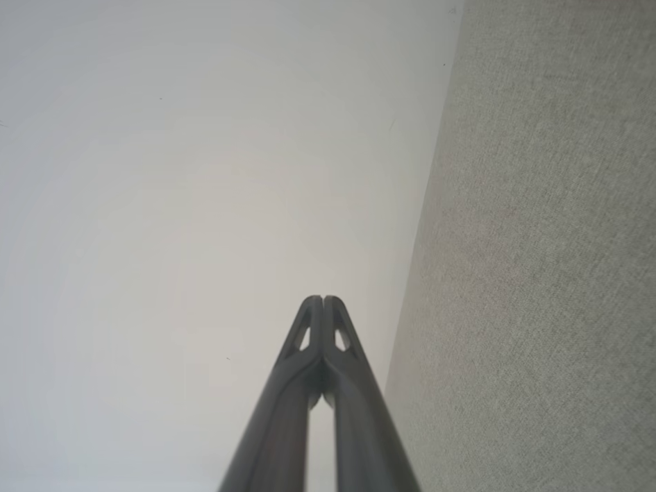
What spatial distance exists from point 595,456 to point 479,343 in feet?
0.341

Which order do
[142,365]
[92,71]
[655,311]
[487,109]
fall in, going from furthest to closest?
1. [142,365]
2. [92,71]
3. [487,109]
4. [655,311]

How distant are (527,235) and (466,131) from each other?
126 mm

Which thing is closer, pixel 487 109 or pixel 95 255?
pixel 487 109

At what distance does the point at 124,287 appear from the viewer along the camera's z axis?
0.547 metres

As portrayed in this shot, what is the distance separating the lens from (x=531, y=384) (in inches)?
7.72

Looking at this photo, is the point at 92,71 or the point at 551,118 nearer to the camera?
the point at 551,118

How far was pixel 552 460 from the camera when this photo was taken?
0.180 m

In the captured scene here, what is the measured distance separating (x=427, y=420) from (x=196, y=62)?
52.1 cm

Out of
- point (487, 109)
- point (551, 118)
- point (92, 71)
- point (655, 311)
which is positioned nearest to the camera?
point (655, 311)

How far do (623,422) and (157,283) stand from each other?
1.898 feet

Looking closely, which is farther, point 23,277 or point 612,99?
point 23,277

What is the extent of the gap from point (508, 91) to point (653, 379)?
0.181m

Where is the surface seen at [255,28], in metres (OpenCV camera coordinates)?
(-0.095, -0.284, 0.439)

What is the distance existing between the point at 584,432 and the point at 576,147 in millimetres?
136

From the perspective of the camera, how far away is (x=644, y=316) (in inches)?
5.18

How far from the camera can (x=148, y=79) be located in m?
0.440

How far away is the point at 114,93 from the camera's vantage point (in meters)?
0.436

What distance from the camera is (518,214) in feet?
0.689

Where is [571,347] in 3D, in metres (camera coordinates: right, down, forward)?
(0.119, 0.050, 0.168)

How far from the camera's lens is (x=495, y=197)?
23.4 cm

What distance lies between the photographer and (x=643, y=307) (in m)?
0.132

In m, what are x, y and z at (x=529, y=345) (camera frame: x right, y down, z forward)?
(0.117, 0.058, 0.199)
